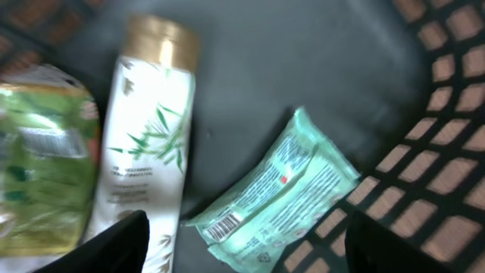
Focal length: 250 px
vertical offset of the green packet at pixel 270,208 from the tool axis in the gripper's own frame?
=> Down by 5.5cm.
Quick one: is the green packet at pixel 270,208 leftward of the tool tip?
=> No.
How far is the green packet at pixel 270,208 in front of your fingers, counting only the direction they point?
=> 6.9cm.
